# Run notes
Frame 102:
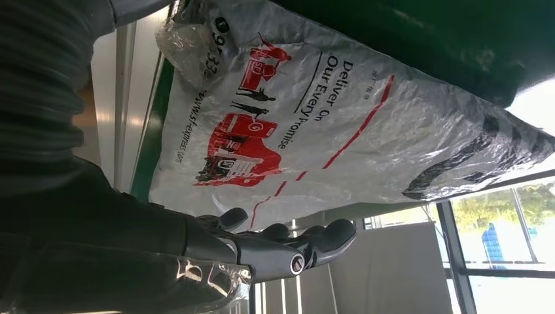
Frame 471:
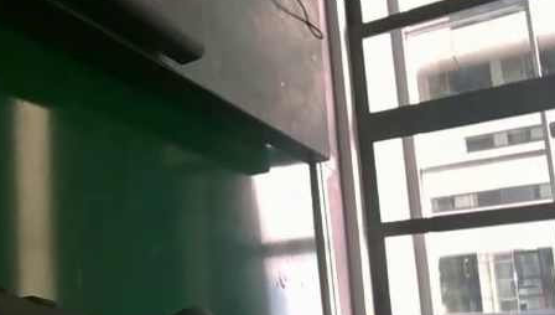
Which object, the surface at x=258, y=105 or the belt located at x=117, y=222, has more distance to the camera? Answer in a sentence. The surface at x=258, y=105 lies farther out.
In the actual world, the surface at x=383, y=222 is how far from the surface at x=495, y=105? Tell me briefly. Looks like 0.89 m.
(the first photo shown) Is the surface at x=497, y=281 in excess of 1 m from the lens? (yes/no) yes
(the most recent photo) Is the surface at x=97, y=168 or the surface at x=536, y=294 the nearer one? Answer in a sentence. The surface at x=97, y=168 is the nearer one.
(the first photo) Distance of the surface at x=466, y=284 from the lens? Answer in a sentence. I'd say 2.62 m.
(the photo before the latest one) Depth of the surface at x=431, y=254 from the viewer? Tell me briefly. Maybe 2.65 m.
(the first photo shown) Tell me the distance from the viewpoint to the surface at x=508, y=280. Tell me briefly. Roughly 2.37 m.
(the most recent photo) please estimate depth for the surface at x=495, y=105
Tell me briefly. Estimated at 2.95 m.
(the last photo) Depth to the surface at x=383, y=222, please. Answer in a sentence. Its depth is about 3.11 m.
